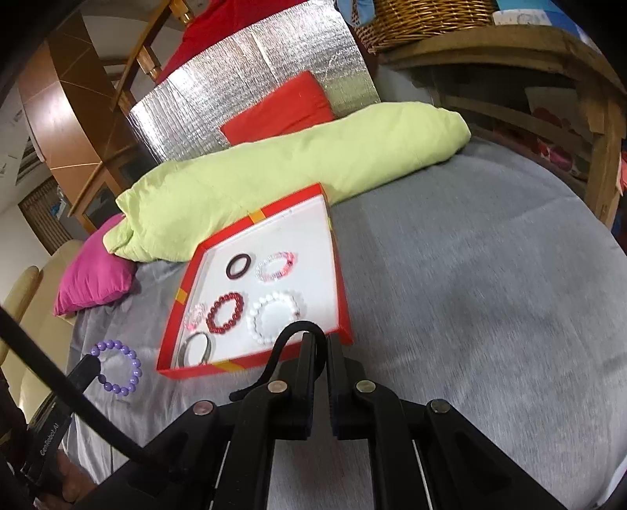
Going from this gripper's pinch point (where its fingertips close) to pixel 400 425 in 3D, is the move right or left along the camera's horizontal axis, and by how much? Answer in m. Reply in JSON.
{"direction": "right", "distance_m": 0.023}

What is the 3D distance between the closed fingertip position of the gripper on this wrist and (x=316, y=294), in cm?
12.3

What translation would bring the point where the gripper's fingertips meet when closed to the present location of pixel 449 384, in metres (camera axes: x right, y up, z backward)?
(0.096, -0.043, -0.017)

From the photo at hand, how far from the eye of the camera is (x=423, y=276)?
0.727 ft

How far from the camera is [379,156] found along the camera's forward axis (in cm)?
32.9

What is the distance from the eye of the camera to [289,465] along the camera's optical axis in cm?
14.8

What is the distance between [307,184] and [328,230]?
0.363ft

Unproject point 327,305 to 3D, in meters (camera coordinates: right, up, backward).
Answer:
(0.010, -0.029, -0.236)

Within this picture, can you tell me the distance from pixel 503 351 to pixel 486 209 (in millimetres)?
186

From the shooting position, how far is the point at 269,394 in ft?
0.241

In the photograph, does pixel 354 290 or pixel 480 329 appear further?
pixel 354 290

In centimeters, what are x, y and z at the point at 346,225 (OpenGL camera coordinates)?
(4.0, 7.1, -32.8)

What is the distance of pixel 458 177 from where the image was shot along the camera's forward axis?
11.82 inches

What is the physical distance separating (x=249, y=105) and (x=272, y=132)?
182 mm

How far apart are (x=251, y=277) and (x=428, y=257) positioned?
0.226 metres

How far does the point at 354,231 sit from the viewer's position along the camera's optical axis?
1.021 feet

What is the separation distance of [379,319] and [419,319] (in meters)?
0.036

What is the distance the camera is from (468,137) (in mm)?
298

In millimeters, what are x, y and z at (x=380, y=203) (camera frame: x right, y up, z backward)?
(92, 107, -334)

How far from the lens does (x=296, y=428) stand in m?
0.065

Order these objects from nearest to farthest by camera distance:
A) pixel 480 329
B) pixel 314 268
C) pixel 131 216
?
pixel 480 329, pixel 314 268, pixel 131 216

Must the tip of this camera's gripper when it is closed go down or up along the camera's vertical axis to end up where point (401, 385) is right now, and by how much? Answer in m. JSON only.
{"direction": "down", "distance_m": 0.047}

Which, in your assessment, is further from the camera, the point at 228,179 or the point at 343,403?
the point at 228,179

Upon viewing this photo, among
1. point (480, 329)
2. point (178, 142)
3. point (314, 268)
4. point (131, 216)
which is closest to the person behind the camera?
point (480, 329)

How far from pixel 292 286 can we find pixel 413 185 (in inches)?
9.41

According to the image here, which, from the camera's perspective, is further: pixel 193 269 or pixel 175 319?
pixel 193 269

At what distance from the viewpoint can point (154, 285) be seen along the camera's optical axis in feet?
1.718
